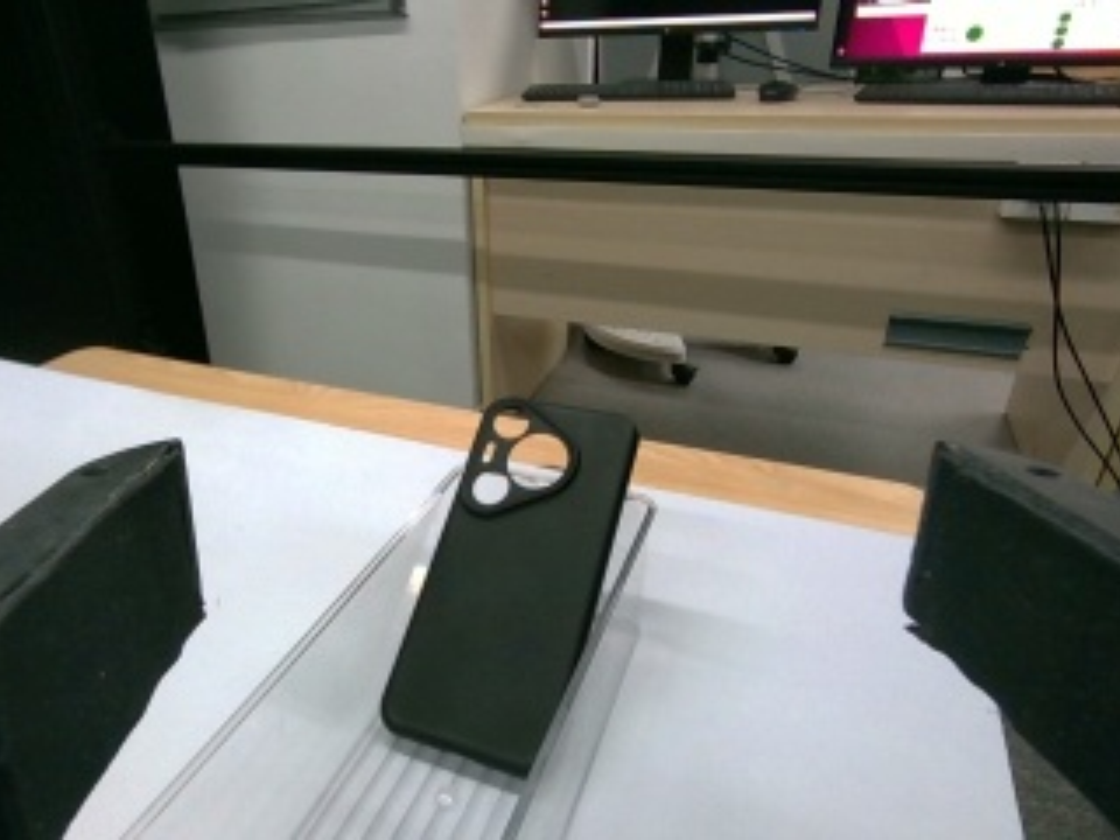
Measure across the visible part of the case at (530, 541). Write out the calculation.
True size ≈ 16.0 cm
Edges: (455, 751), (578, 408)
Size in pixels = √((578 - 455)² + (751 - 408)²) = 364 px
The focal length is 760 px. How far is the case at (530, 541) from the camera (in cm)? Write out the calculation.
Depth = focal length × true size / size in pixels = 760 × 16.0 / 364 = 33.4 cm
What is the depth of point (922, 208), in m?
1.256
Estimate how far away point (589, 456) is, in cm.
35.0
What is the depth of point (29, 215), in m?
1.550
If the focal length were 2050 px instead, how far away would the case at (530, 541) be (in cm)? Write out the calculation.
Depth = focal length × true size / size in pixels = 2050 × 16.0 / 364 = 90.1 cm
